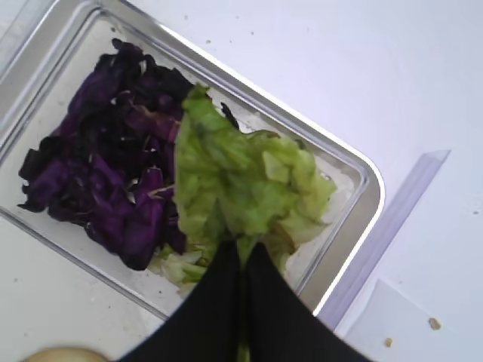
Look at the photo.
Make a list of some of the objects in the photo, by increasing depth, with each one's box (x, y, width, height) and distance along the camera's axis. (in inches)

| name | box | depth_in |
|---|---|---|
| purple cabbage | [19, 39, 174, 231] | 9.3 |
| clear plastic tray | [0, 0, 372, 318] | 10.3 |

